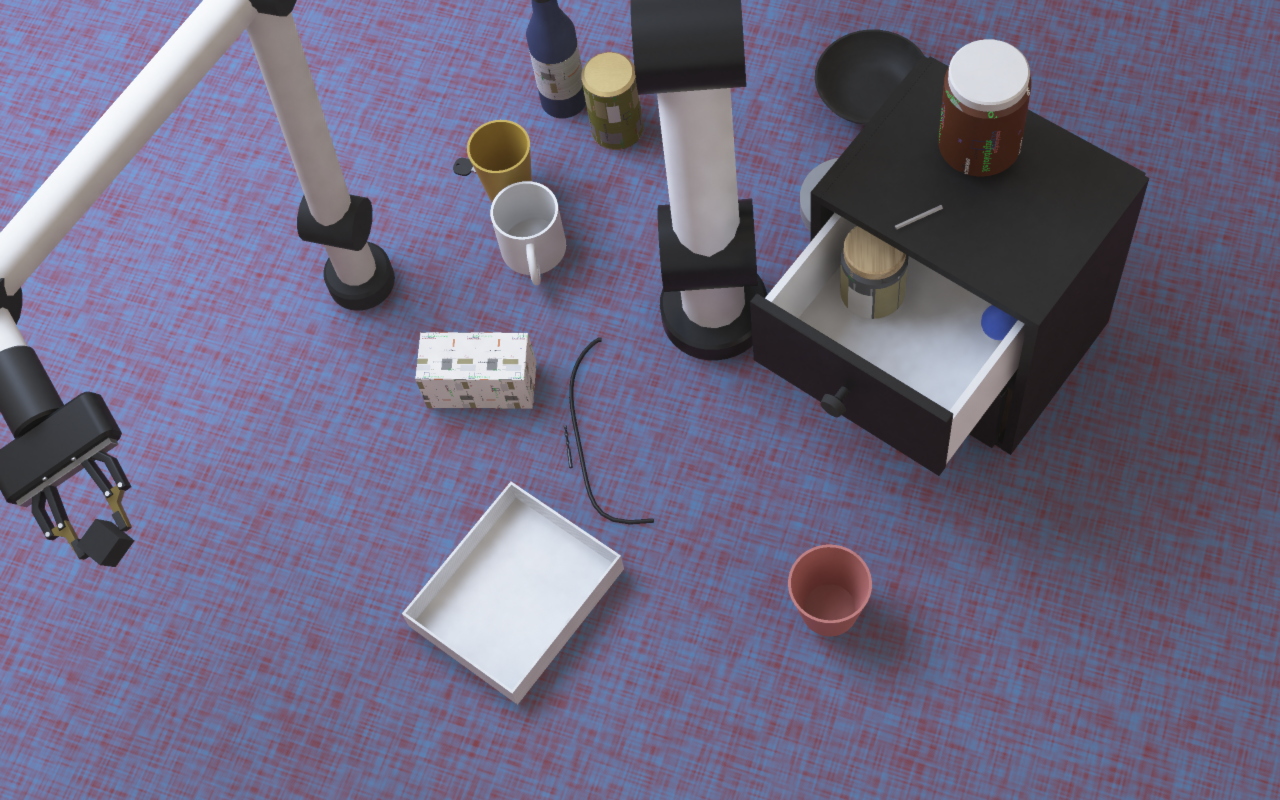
Input: How far away from the viewer does the mug at <528, 228> sit in meters?
Output: Approximately 2.35 meters
Input: What depth does the camera see the key at <463, 167> at in meters?
Output: Approximately 2.40 meters
Input: From the camera, how far is the tray at <514, 592> in meters?
Output: Approximately 2.14 meters
Input: Along the viewing direction, how far away is the spot at pixel <654, 459> in meters?
Output: Approximately 2.20 meters
Input: What's the depth to the spot at pixel <626, 74> in meters?
Output: Approximately 2.30 meters
Input: Verify: the spot at pixel <220, 31> has smaller depth from the camera than the spot at pixel <533, 31>. Answer yes or no.
Output: Yes
Input: How far does the mug at <528, 228> sit from the tray at <514, 592> in meters?
Output: Approximately 0.48 meters
Input: Checking: how far is the spot at pixel <225, 437> from my camera right now in meters?
Output: Approximately 2.26 meters
